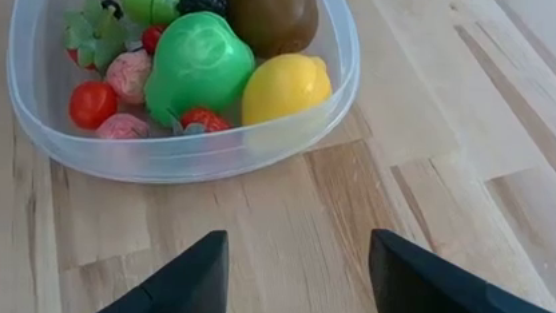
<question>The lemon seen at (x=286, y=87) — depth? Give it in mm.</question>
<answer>208mm</answer>
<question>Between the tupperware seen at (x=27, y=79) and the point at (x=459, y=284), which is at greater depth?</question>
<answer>the tupperware seen at (x=27, y=79)</answer>
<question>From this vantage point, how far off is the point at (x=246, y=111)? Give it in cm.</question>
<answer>21.5cm</answer>
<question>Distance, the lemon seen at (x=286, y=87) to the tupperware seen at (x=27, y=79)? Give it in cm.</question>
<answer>12.6cm</answer>
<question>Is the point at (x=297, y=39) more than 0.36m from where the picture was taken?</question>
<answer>no</answer>
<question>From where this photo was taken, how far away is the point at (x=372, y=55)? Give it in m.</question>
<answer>0.281m</answer>
